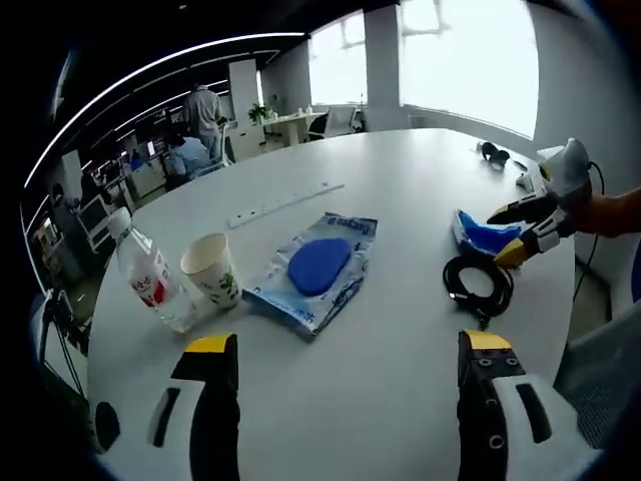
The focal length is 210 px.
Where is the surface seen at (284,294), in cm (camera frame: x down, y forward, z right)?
(6.0, 25.6, -7.1)

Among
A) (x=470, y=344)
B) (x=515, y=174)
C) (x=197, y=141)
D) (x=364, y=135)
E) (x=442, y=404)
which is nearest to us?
(x=470, y=344)

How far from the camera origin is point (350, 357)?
0.643 ft

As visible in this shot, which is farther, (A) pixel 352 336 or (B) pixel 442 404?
(A) pixel 352 336

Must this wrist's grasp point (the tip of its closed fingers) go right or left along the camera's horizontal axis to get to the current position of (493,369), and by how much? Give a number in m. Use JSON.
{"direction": "right", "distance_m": 0.067}

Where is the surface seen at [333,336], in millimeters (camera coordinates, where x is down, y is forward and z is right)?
(97, 217, -9)

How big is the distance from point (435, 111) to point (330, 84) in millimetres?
2283

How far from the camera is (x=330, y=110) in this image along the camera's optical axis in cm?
195.7

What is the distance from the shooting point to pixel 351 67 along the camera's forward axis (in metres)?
2.551

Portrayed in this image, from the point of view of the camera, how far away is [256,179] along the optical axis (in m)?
0.610

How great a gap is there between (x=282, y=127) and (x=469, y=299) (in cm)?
463.3

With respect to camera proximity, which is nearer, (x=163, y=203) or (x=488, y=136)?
(x=163, y=203)

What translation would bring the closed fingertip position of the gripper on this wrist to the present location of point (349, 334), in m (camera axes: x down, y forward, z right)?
(0.045, 0.093, 0.011)

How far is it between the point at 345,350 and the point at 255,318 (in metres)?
0.116

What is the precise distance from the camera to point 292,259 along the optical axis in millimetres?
297

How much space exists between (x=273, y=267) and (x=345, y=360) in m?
0.160

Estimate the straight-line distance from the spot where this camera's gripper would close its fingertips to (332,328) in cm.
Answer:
10.8

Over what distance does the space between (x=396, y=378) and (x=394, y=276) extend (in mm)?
139

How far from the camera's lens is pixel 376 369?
0.183 m

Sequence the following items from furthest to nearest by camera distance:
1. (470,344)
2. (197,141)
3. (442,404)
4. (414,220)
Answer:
(197,141) → (414,220) → (442,404) → (470,344)

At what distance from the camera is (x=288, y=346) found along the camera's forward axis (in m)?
0.207

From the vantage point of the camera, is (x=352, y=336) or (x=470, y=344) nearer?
(x=470, y=344)

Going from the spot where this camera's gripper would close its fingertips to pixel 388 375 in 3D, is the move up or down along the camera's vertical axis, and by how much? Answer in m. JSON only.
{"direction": "down", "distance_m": 0.075}

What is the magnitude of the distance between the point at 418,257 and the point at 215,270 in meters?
0.273

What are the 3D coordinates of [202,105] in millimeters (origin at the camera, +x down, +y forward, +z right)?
(-1566, 1580, -1544)

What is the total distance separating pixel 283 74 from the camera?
3932 mm

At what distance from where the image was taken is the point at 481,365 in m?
0.067
